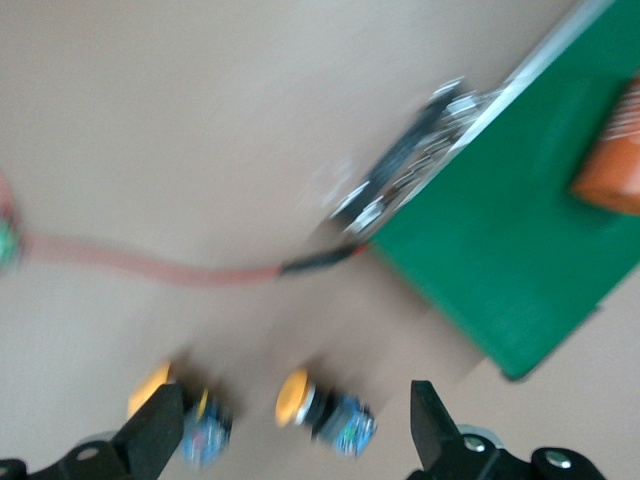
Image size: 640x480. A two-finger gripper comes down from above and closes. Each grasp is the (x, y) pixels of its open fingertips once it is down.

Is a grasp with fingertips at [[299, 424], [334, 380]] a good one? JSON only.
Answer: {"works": true}

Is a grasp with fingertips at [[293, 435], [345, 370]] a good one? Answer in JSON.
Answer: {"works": true}

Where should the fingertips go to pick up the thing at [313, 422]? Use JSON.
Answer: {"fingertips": [[308, 432], [343, 381]]}

